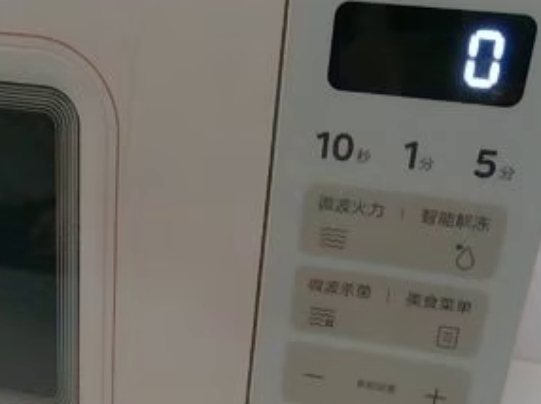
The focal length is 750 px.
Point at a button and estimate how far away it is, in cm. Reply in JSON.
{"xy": [375, 225], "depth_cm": 21.8}
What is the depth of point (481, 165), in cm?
20.5
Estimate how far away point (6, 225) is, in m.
0.254
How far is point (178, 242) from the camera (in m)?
0.236
